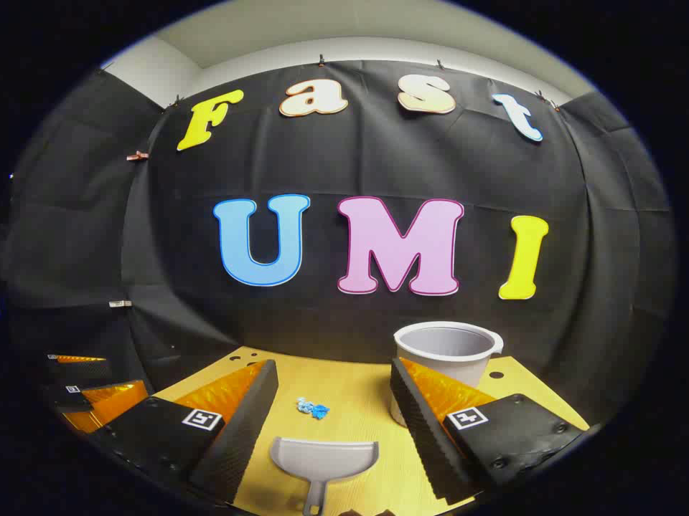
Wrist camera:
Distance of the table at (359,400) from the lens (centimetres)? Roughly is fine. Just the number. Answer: 49
